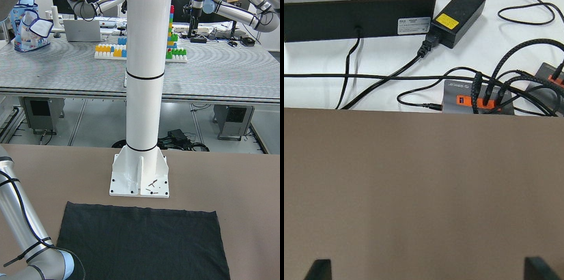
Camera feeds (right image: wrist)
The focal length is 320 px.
Of the two, the point at [463, 205] and the black box near [353, 9], the farther is the black box near [353, 9].
From the lens, the point at [428, 39] is about 479 millimeters away.
distance from the point at [495, 213] to the black box near [353, 9] is roughly 332 millimeters
In this image, the depth of the point at [518, 130] is roughly 357 millimeters.
The point at [302, 183] appears at a camera distance of 297 millimeters.
Comparing how far the point at [474, 244] and the point at [348, 134] are from the camera, the nearer is the point at [474, 244].
The point at [495, 213] is at a depth of 306 millimeters.
